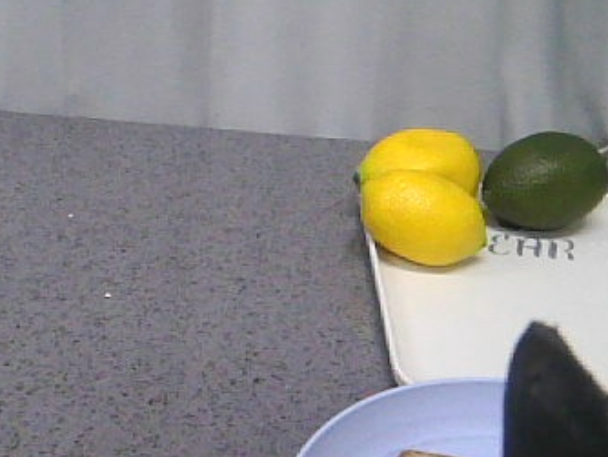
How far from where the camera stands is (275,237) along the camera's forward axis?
59.2 centimetres

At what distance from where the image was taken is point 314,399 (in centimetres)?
44.8

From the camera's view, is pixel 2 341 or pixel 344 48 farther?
pixel 344 48

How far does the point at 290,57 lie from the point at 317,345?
317mm

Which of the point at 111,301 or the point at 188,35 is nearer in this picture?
the point at 111,301

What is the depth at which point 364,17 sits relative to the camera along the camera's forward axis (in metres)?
0.72

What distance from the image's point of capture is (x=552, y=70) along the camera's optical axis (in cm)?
74.8

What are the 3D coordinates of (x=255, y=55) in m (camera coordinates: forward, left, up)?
(0.729, 0.040, 0.141)

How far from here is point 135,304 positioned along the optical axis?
1.654ft

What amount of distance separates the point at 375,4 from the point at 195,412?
40.3 centimetres

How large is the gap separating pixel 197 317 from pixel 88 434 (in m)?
0.11

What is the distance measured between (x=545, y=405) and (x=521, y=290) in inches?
18.80

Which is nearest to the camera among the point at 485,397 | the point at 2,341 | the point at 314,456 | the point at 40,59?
the point at 314,456

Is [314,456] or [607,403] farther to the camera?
[314,456]

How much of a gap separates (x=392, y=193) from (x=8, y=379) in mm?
252

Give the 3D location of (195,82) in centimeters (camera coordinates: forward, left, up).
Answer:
(73.6, 9.0, 12.1)

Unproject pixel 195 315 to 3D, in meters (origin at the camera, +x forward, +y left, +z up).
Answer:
(0.500, 0.061, -0.049)

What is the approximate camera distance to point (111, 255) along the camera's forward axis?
550mm

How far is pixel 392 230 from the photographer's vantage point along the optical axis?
551 millimetres

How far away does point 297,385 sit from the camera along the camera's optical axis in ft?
1.50

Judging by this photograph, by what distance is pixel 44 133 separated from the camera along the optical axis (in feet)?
2.32

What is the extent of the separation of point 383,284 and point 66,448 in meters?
0.21

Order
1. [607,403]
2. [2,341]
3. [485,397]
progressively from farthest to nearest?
[2,341]
[485,397]
[607,403]
